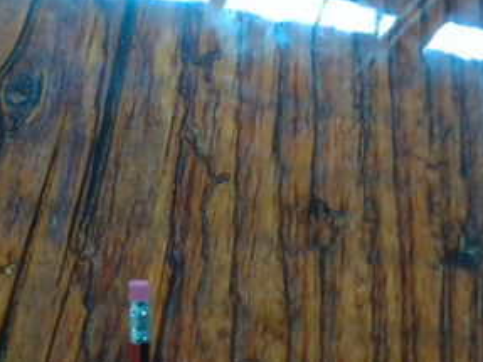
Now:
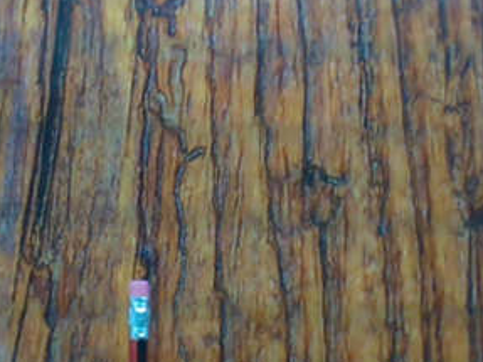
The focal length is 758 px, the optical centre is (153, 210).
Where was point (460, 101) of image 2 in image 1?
[440, 161]
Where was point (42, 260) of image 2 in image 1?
[86, 252]
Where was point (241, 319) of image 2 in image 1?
[250, 320]
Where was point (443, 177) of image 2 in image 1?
[424, 221]
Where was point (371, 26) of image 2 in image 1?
[371, 93]
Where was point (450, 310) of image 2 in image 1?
[425, 331]
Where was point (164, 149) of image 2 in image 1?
[195, 171]
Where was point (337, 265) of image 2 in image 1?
[333, 283]
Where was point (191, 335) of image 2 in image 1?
[207, 329]
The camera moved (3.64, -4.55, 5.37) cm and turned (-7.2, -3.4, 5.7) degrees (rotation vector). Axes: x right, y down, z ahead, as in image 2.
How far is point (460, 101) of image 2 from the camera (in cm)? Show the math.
Same point in image 1: (440, 161)
Lens distortion: small
With the camera's turn undone = (440, 161) rotated by (7.2, 3.4, -5.7) degrees = (487, 30)
Parallax in y = 30 - 101 = -71 px
Pixels from centre = 30 - 210 = -180 px
Depth = (focal length × move down - pixels from centre × move ahead) / parallax = (758 × (-4.55) - (-180) × 5.37) / (-71) = (-3448.9 - (-966.6)) / (-71) = -2482.3 / (-71) = 35.0 cm
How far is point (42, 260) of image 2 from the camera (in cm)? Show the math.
Same point in image 1: (86, 252)
Lens distortion: small
With the camera's turn undone = (86, 252) rotated by (7.2, 3.4, -5.7) degrees = (131, 161)
Parallax in y = 161 - 260 = -99 px
Pixels from centre = 161 - 210 = -49 px
Depth = (focal length × move down - pixels from centre × move ahead) / parallax = (758 × (-4.55) - (-49) × 5.37) / (-99) = (-3448.9 - (-263.13)) / (-99) = -3185.77 / (-99) = 32.2 cm
